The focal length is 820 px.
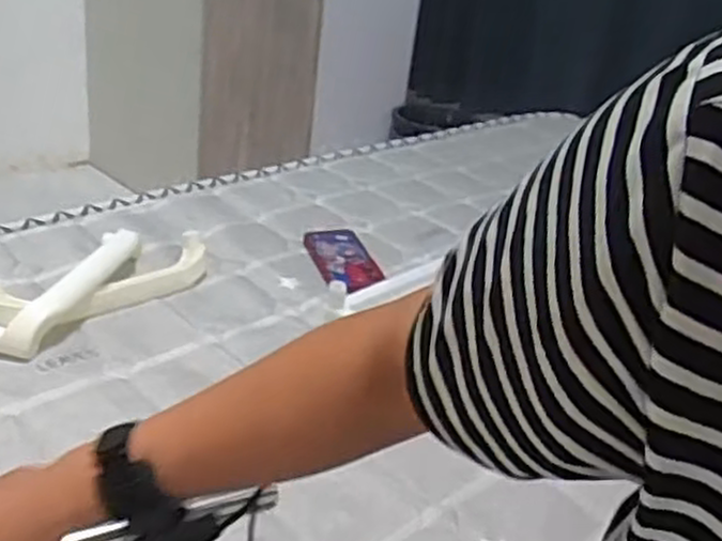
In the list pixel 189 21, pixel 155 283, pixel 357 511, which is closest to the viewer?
pixel 357 511

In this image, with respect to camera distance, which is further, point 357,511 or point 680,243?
point 357,511

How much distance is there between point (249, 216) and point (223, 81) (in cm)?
95.7

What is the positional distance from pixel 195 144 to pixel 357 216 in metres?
1.047

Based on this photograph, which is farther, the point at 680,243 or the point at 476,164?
the point at 476,164

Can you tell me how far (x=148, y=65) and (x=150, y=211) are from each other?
0.882m

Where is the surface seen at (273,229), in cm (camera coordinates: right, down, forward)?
(-13.0, -6.1, 121.4)

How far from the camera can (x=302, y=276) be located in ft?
3.607

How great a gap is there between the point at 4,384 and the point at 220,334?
24.7 cm

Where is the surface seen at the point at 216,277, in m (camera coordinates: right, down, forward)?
(-0.191, 0.009, 1.080)

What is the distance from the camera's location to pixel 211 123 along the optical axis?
218.4 centimetres

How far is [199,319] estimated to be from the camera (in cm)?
99.0

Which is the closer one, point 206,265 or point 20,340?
point 20,340

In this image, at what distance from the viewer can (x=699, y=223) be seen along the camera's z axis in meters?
0.250

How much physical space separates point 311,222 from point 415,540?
2.074ft

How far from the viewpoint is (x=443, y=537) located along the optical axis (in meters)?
0.718

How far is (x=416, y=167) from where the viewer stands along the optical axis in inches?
60.05

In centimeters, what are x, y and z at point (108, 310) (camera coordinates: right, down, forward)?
(-29.9, 4.8, 96.4)

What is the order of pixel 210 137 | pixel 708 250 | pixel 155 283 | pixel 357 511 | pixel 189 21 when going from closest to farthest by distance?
pixel 708 250 → pixel 357 511 → pixel 155 283 → pixel 189 21 → pixel 210 137

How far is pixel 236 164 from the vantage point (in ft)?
7.620

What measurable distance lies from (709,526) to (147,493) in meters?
0.337

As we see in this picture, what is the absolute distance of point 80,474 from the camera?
1.598ft

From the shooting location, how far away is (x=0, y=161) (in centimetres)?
226.8
